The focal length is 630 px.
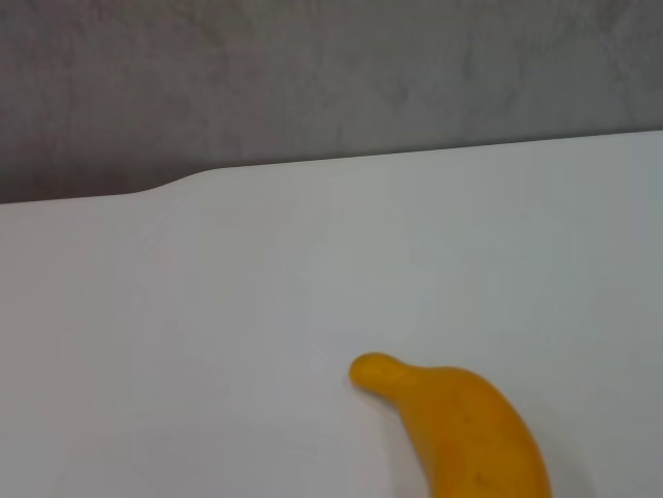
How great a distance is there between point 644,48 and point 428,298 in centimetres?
20.9

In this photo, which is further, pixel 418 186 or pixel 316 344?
pixel 418 186

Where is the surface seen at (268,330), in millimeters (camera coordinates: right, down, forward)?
(-37, 42, 330)

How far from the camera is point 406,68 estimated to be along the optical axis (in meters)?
0.398

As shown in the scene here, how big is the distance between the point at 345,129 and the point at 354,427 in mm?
211

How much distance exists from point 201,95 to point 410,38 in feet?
0.458

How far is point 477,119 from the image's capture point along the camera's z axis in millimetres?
414

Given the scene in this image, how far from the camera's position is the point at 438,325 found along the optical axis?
0.324m

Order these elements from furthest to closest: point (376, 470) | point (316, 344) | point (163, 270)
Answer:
point (163, 270) → point (316, 344) → point (376, 470)

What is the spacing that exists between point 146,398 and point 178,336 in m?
0.037

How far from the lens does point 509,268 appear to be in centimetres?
34.5

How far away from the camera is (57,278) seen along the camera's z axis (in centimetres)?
36.5

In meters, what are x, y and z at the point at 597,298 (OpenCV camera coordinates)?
(0.134, 0.025, 0.328)

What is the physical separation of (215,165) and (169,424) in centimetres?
20.3

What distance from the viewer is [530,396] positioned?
293mm

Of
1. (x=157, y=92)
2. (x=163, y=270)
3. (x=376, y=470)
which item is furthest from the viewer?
(x=157, y=92)

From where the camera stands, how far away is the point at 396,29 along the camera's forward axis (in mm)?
385

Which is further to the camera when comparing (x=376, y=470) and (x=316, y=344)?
(x=316, y=344)

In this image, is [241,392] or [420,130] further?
[420,130]

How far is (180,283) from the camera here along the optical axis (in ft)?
1.169

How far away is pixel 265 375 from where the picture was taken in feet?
1.023

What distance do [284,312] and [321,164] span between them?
4.82 inches

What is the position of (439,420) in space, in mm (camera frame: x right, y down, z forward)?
(40, 67, 250)
